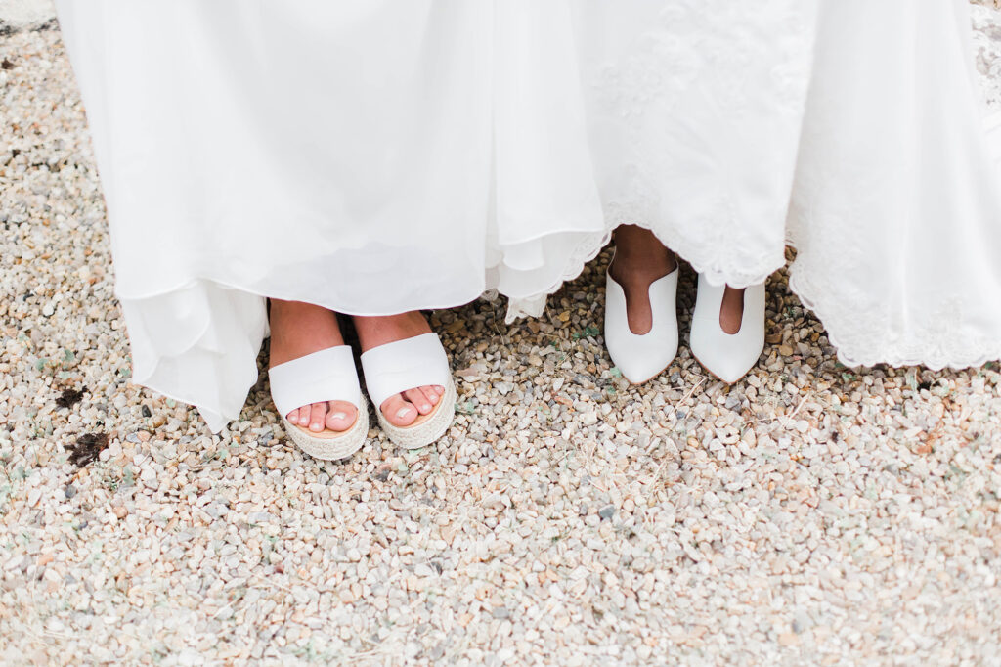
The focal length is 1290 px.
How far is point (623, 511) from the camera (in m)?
1.43
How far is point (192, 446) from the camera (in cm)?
152.0
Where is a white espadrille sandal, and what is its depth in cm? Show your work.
Location: (410, 376)
Opposite edges: (398, 340), (427, 445)
Apparent size = √((427 - 398)² + (445 - 340)²) = 109 px
True size ≈ 12.6 cm
Distance = focal length × true size / apparent size = 1290 × 12.6 / 109 = 149.1 cm
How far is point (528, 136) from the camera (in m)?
1.24
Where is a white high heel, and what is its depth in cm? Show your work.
Location: (648, 343)
Opposite edges: (635, 383), (651, 283)
Apparent size = √((651 - 635)² + (383 - 283)²) = 101 px
True size ≈ 12.3 cm
Distance = focal length × true size / apparent size = 1290 × 12.3 / 101 = 157.1 cm
